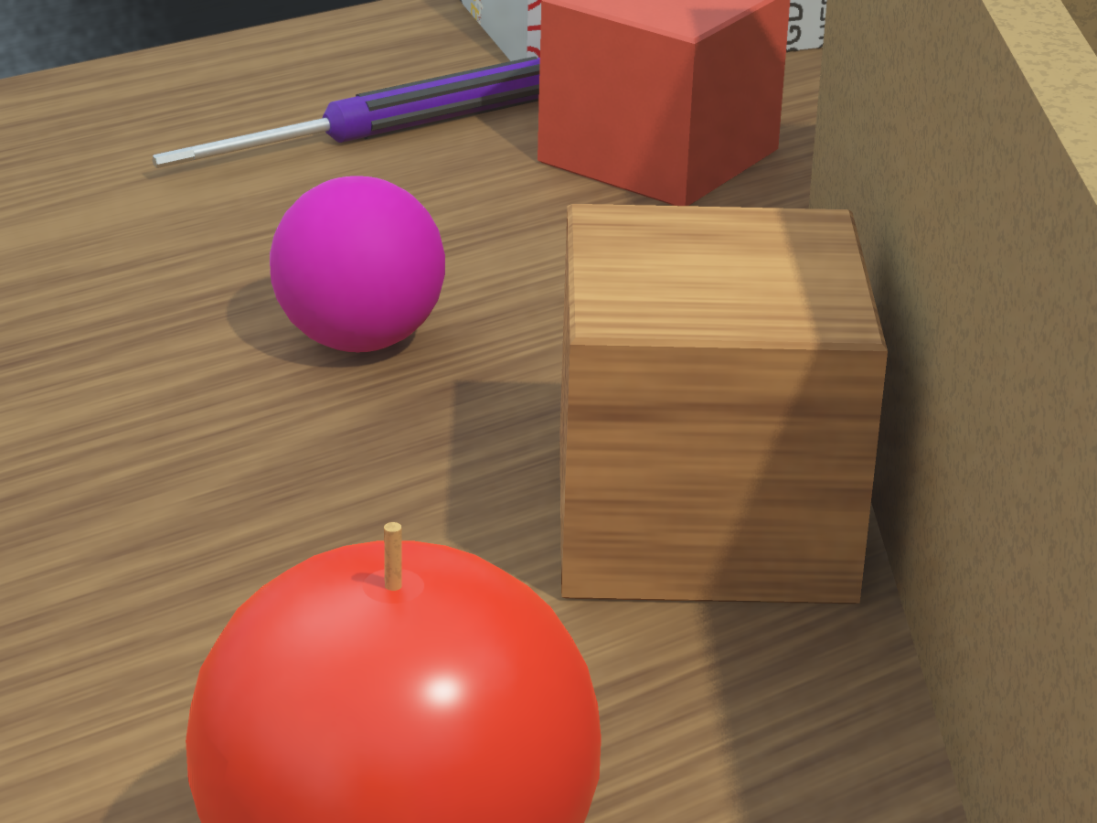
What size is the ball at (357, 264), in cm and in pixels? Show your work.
Real size ≈ 3.7 cm
Endpoints: (357, 176), (357, 351)
Size in pixels = 351 - 176 = 175 px
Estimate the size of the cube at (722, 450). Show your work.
Real size ≈ 7.6 cm
Endpoints: (719, 600), (727, 206)
Size in pixels = sqrt((727 - 719)^2 + (600 - 206)^2) = 394 px
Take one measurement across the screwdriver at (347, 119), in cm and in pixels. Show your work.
Real size ≈ 1.0 cm
Endpoints: (343, 98), (352, 139)
Size in pixels = sqrt((352 - 343)^2 + (139 - 98)^2) = 42 px
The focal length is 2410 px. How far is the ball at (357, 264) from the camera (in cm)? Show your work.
Depth = focal length * real size / size in pixels = 2410 * 3.7 / 175 = 51.0 cm
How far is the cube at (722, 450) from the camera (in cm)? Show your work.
Depth = focal length * real size / size in pixels = 2410 * 7.6 / 394 = 46.5 cm
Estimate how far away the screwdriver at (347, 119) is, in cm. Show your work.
Depth = focal length * real size / size in pixels = 2410 * 1.0 / 42 = 57.4 cm
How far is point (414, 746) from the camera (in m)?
0.33
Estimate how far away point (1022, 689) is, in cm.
35.8
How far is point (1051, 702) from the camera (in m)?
0.34
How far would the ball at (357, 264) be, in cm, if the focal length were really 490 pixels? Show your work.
Depth = focal length * real size / size in pixels = 490 * 3.7 / 175 = 10.4 cm
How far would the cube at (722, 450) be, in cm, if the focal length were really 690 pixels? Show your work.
Depth = focal length * real size / size in pixels = 690 * 7.6 / 394 = 13.3 cm
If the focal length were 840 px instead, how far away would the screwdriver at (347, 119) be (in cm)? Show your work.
Depth = focal length * real size / size in pixels = 840 * 1.0 / 42 = 20.0 cm
